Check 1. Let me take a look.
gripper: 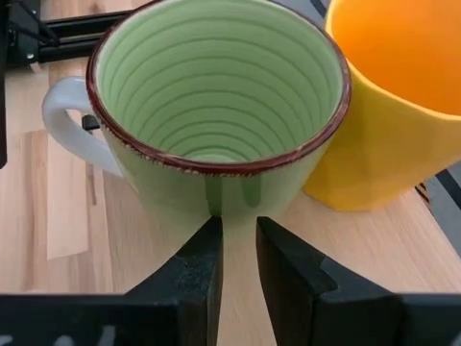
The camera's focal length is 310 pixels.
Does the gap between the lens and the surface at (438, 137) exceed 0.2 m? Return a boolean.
False
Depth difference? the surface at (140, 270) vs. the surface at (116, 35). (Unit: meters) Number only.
0.190
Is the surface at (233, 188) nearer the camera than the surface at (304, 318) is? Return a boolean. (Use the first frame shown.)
False
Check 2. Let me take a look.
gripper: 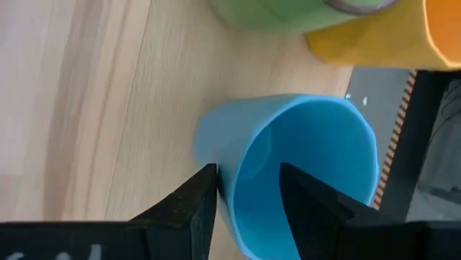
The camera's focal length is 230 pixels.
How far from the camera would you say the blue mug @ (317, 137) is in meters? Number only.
0.146
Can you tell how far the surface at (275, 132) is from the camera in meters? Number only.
0.169
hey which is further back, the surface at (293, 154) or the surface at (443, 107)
surface at (443, 107)
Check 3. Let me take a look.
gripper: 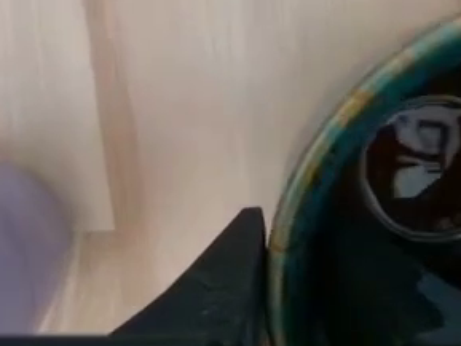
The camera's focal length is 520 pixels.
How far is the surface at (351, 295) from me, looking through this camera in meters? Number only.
0.079
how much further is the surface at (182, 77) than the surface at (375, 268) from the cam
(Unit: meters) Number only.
0.116
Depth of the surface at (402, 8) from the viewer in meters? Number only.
0.174
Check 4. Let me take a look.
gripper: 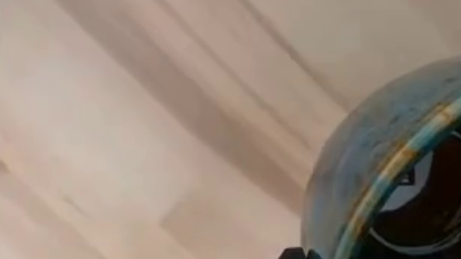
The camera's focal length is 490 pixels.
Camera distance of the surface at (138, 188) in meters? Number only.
0.356
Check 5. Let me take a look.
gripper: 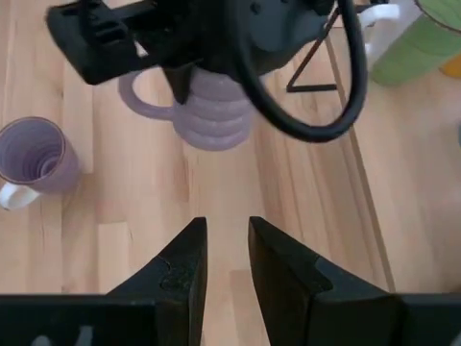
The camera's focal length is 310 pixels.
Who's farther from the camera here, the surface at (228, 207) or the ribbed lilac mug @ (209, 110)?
surface at (228, 207)
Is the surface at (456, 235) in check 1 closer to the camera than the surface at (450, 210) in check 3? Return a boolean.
False
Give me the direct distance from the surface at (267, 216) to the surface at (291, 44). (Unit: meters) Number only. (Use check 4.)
0.122
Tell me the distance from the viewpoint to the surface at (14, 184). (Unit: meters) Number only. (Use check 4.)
0.365
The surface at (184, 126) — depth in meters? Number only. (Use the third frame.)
0.197
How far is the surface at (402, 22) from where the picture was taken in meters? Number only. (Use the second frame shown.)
0.129
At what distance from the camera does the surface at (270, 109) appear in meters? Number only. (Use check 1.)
0.155
